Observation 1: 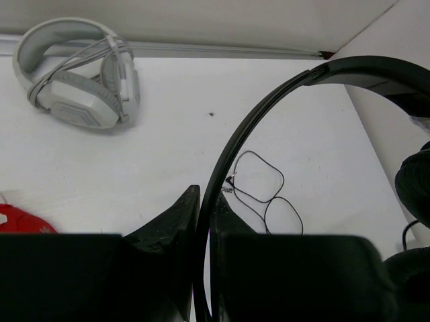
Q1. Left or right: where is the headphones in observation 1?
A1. Left

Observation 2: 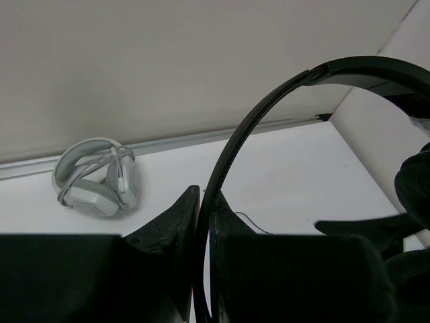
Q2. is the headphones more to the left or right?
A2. Left

